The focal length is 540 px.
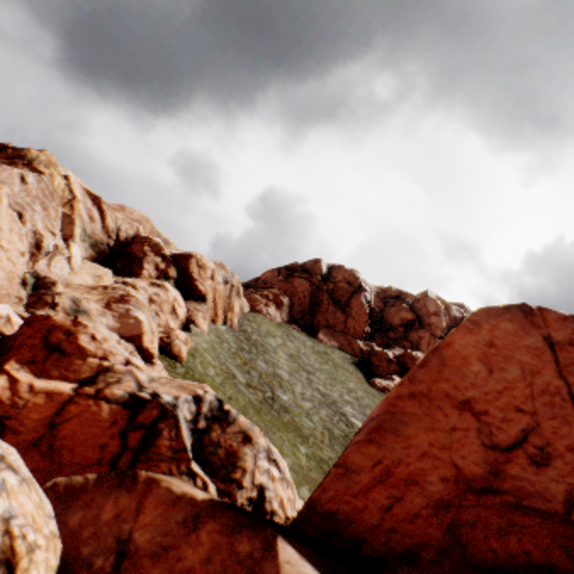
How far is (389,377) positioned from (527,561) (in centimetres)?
4855

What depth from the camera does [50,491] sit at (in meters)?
14.8

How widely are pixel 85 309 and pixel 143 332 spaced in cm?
351

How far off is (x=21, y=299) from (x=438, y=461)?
22.9m

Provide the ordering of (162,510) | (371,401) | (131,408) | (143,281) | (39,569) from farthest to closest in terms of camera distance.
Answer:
(371,401) → (143,281) → (131,408) → (162,510) → (39,569)

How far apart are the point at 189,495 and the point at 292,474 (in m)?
21.7

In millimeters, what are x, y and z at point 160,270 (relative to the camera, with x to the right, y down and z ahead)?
(-10417, -1349, 47869)

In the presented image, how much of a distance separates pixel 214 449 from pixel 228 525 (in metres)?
5.90

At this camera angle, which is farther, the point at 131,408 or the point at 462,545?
the point at 131,408

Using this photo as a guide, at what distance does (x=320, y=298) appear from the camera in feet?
234

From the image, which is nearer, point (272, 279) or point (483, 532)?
point (483, 532)

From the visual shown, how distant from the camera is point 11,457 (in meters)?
11.8

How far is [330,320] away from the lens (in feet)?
230

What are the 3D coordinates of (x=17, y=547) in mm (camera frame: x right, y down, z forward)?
(-4815, 4760, 10718)

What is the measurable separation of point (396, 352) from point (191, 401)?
175 feet

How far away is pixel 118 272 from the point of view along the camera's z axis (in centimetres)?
4728

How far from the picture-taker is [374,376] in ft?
212

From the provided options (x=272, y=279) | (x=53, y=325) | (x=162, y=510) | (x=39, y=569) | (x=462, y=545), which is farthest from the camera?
(x=272, y=279)

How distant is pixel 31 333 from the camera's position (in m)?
19.5

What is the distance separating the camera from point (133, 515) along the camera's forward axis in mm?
13867

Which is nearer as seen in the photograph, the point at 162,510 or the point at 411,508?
the point at 162,510

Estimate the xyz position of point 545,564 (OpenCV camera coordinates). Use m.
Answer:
(7.53, 8.06, 15.07)

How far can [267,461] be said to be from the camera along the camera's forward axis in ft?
64.4
